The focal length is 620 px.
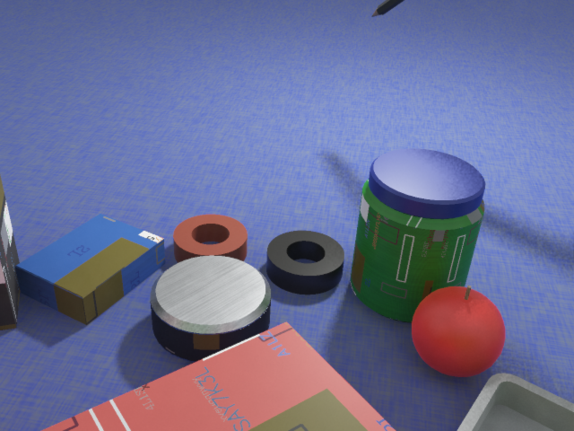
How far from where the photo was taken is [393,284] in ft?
1.469

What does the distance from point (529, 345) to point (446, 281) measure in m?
0.081

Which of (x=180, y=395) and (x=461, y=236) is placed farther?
(x=461, y=236)

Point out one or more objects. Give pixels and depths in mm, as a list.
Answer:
- jar (415, 229): 419 mm
- box (91, 268): 462 mm
- can (208, 306): 420 mm

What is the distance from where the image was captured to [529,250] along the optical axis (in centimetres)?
56.1

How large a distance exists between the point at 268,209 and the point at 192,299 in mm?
189

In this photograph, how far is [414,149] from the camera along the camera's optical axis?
1.559 ft

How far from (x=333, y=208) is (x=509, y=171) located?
22.6cm

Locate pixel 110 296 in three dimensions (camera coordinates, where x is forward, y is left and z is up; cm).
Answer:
(46.1, 13.1, -6.1)

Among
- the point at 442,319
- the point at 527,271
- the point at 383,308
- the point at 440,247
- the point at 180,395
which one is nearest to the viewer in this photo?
the point at 180,395

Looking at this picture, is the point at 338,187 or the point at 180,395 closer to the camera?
the point at 180,395

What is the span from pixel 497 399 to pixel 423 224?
12.2 cm

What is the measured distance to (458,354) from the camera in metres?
0.394

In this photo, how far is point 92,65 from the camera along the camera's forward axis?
2.985 ft

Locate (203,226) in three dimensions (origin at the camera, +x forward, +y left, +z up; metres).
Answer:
(0.535, 0.073, -0.010)

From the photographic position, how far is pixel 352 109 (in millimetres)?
820

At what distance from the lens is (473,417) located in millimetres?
365

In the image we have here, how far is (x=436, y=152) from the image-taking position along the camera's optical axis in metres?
0.473
